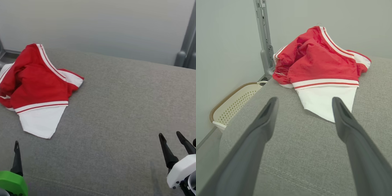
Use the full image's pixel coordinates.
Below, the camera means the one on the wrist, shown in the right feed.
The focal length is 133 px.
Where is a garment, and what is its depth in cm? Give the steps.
Location: (320, 62)
Opposite edges: (283, 46), (354, 96)
Size in pixels = sqrt((354 - 283)**2 + (96 - 46)**2) = 87 px
Physical size ~ 21.5 cm
Depth = focal length * physical size / size in pixels = 133 * 21.5 / 87 = 32.9 cm
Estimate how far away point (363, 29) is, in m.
0.702
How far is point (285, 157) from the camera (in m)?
0.216
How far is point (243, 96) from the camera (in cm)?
70.6
